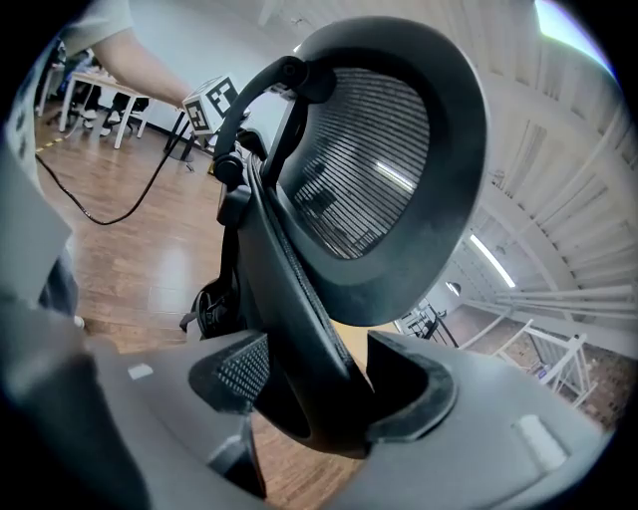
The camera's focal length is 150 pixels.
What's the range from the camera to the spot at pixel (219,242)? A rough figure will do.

It's roughly 139 centimetres from the lens.

